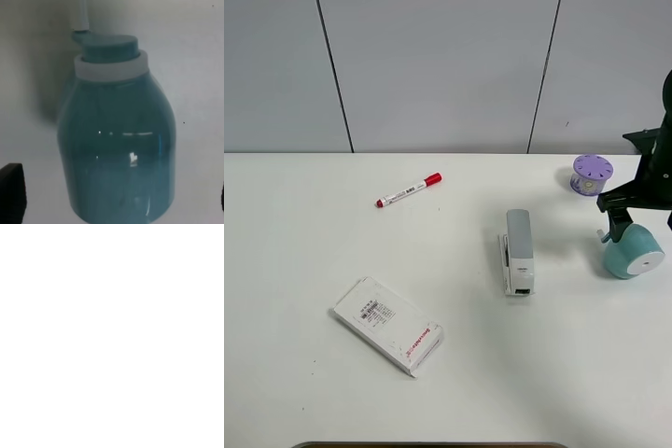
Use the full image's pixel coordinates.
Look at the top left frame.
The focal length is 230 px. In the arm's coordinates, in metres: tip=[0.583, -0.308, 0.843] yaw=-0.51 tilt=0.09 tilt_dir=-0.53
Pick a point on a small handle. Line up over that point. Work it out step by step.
Small handle: at (82, 16)
Going straight down, the gripper lands at: (114, 116)
Offset right in the picture ≈ -0.023 m
Offset up in the picture ≈ 0.076 m
Picture right, in the arm's axes = (cos(yaw), sin(yaw)) = (cos(-0.51), sin(-0.51)) = (0.873, -0.488)
Picture up, in the arm's axes = (-sin(yaw), cos(yaw)) = (0.488, 0.873)
Move = offset right · picture right + offset up · picture up = -0.023 · (0.873, -0.488) + 0.076 · (0.488, 0.873) = (0.017, 0.078) m
New position = tip + move = (0.583, -0.308) + (0.017, 0.078) = (0.600, -0.230) m
Length of the move = √(0.017² + 0.078²) = 0.080 m
Lined up to begin with (within 0.02 m)? 0.080 ≥ 0.02, so no
